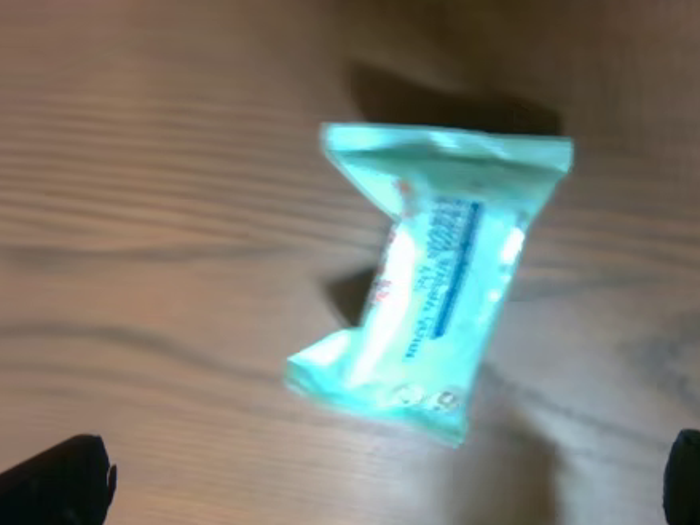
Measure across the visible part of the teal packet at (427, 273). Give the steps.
Real size ≈ 10.6 cm
Endpoints: (405, 421), (449, 129)
Size in the image = √((449 − 405)² + (421 − 129)²) = 295 px
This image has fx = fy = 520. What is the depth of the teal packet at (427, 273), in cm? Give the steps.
Depth = focal length × real size / size in the image = 520 × 10.6 / 295 = 18.7 cm
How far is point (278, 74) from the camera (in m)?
0.21
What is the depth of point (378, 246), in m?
0.22
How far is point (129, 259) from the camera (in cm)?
24.7
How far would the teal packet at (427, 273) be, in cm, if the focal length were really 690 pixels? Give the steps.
Depth = focal length × real size / size in the image = 690 × 10.6 / 295 = 24.8 cm
